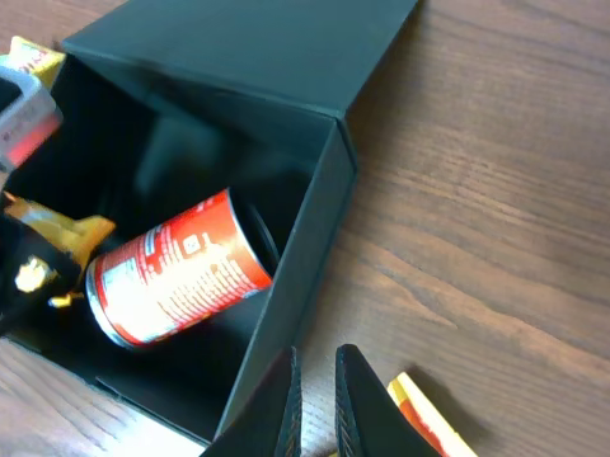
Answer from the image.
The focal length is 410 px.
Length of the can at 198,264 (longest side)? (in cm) My estimate is 11.3 cm.
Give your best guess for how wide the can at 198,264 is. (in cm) I'd put it at 6.2 cm.
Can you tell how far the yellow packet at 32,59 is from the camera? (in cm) Looks like 34.8 cm.
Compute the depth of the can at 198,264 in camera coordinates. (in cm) Roughly 23.2 cm from the viewpoint.
